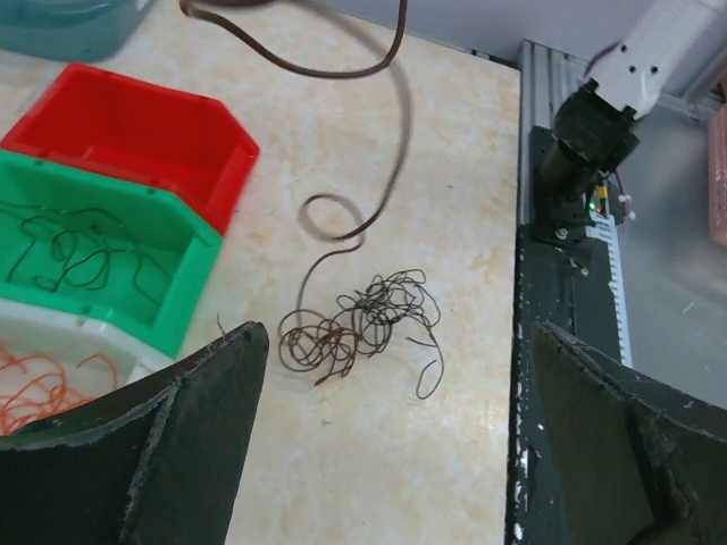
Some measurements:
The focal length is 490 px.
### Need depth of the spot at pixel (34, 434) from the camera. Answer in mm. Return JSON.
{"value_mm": 70}

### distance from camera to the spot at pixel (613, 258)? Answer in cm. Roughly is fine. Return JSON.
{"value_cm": 57}

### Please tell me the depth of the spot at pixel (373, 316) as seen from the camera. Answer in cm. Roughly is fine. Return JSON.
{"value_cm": 48}

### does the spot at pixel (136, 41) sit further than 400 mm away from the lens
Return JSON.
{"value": true}

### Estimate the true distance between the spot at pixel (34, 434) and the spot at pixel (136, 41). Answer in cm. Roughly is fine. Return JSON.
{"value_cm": 67}

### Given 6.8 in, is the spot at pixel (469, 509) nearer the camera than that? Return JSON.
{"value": false}

